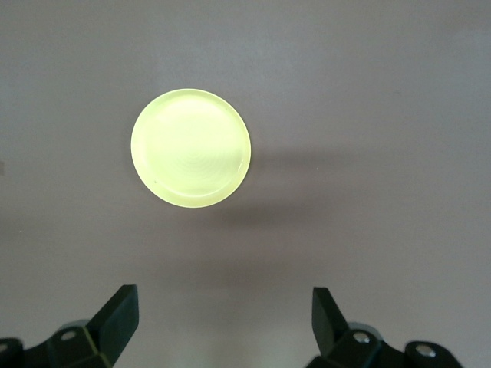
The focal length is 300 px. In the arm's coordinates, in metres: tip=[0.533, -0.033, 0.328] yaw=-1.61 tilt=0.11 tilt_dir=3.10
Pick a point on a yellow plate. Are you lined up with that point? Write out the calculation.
Yellow plate: pixel (189, 137)
Spot straight below the gripper: (238, 176)
Error right in the image ≈ -0.077 m
Error up in the image ≈ 0.063 m
Image right, in the arm's axes = (cos(yaw), sin(yaw)) = (cos(-1.61), sin(-1.61)) = (-0.039, -0.999)
Image up, in the arm's axes = (-sin(yaw), cos(yaw)) = (0.999, -0.039)
Move = error right · image right + error up · image up = -0.077 · (-0.039, -0.999) + 0.063 · (0.999, -0.039) = (0.066, 0.074) m
Goal = tip + move = (0.533, -0.033) + (0.066, 0.074) = (0.599, 0.041) m
Distance to move = √(0.066² + 0.074²) = 0.099 m
Lined up (within 0.02 m)? 0.099 ≥ 0.02, so no
